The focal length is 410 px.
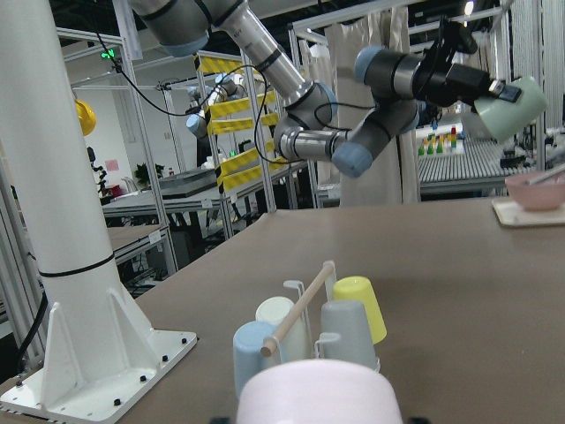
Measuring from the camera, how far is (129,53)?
897 mm

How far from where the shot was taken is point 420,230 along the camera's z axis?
128.2 cm

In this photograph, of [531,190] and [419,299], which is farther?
[531,190]

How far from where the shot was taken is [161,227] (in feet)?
6.915

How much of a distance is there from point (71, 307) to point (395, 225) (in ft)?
3.367

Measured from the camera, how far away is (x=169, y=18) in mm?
940

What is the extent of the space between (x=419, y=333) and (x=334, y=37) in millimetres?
1823

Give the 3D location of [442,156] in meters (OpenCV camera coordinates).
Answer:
(1.110, -0.376, 2.849)

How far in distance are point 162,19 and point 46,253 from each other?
590mm

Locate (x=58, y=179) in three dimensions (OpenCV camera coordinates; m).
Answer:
(-0.357, -0.049, 0.648)

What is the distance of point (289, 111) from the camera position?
109.6 cm

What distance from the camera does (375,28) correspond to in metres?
2.013

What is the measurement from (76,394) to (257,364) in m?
0.405

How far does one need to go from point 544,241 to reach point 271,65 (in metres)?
0.834

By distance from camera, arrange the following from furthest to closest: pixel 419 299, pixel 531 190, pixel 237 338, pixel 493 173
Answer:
pixel 493 173 → pixel 531 190 → pixel 419 299 → pixel 237 338

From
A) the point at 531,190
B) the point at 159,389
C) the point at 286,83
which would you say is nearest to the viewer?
the point at 159,389

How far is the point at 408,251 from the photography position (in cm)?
112.9

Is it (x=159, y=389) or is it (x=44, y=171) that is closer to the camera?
(x=44, y=171)

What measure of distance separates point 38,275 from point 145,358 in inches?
11.72

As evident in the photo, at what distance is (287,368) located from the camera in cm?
17.9

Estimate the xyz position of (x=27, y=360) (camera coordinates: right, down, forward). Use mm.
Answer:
(-505, 297, 803)

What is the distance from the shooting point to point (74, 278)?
671 millimetres

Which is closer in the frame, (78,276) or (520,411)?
(520,411)
